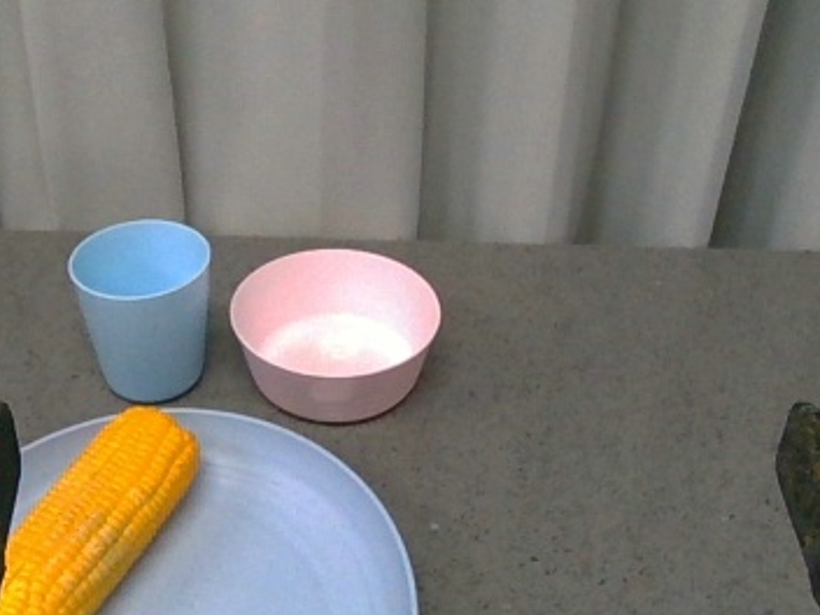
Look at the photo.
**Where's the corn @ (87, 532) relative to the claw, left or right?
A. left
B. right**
A

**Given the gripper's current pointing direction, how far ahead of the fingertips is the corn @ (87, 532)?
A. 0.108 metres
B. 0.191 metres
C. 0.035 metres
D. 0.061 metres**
B

